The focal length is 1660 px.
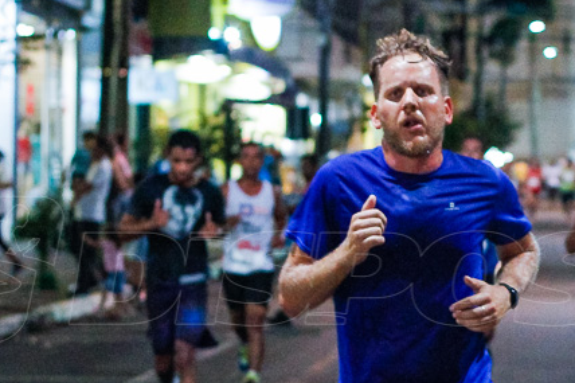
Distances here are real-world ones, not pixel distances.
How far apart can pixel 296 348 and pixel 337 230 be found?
11190 millimetres

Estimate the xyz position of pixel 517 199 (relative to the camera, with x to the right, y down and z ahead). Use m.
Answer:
(0.70, 0.02, 5.02)

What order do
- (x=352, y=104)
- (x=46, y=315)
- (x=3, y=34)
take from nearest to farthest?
(x=46, y=315) → (x=3, y=34) → (x=352, y=104)

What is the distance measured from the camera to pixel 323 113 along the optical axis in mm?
39215

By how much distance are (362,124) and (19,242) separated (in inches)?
967

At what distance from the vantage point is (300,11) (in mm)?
53329

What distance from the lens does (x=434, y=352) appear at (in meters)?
4.70

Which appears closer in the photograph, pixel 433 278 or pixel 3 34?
pixel 433 278

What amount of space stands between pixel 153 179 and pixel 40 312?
8083 mm

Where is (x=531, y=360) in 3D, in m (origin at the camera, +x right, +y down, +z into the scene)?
(2.18, 1.52, 14.70)

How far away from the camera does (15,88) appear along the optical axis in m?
30.1

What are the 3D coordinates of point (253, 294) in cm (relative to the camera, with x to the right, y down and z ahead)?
(-25, 74, 1196)

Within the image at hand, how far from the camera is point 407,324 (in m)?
4.72

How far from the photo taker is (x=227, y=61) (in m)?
39.2

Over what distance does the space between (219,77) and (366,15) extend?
3026 centimetres

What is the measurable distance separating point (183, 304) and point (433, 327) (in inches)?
214

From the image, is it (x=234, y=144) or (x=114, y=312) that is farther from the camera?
(x=234, y=144)

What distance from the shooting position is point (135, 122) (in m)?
38.9

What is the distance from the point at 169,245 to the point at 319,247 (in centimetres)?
542

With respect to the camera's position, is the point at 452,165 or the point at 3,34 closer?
the point at 452,165

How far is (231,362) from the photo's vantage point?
15.0 meters

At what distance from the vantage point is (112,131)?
21.7 meters

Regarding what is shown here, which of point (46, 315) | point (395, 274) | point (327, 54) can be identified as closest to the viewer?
point (395, 274)
